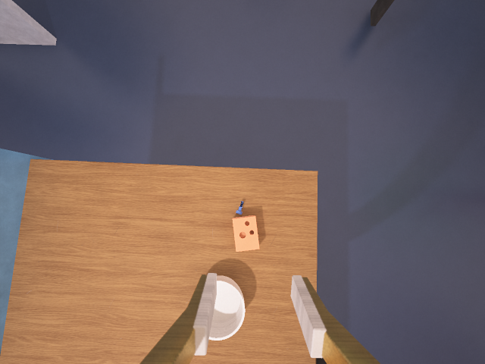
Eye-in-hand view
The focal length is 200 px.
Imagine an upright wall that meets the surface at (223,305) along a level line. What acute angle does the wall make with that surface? 90°
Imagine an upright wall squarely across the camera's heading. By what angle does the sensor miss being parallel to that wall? 84°
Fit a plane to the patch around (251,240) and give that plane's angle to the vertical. 90°
